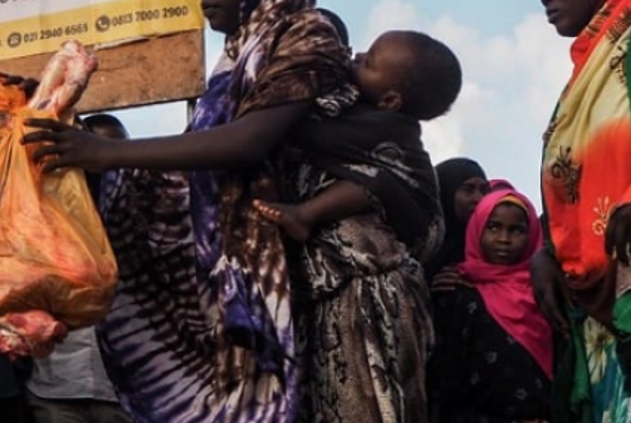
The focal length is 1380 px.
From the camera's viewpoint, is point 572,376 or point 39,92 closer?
point 39,92

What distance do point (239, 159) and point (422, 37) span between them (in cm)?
82

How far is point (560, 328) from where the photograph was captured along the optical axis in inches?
173

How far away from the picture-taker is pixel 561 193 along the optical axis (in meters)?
4.25

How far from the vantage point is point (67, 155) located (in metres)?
3.19

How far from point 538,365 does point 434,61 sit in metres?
2.06

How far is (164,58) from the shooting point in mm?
6330

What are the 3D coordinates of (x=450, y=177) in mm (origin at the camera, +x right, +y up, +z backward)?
(649, 165, -6693)

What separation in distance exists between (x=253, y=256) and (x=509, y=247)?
2420mm

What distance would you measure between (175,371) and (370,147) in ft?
2.86

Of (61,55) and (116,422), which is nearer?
(61,55)

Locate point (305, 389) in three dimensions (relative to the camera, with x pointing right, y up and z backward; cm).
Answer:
(-3, -50, -393)

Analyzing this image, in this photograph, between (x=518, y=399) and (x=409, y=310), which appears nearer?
(x=409, y=310)

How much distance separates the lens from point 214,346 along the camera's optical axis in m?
4.03

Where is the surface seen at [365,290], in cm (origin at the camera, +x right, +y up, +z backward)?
(14, -22, -398)

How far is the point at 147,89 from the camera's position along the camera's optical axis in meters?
6.27

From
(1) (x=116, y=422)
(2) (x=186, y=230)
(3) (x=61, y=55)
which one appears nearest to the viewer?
(3) (x=61, y=55)

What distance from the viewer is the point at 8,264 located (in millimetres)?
2840

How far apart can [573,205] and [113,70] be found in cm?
284

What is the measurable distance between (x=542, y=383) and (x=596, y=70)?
202 centimetres

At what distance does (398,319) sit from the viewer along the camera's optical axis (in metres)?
4.01

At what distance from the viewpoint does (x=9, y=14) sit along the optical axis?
6.92m

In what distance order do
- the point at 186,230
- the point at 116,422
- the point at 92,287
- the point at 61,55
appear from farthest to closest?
the point at 116,422 → the point at 186,230 → the point at 61,55 → the point at 92,287
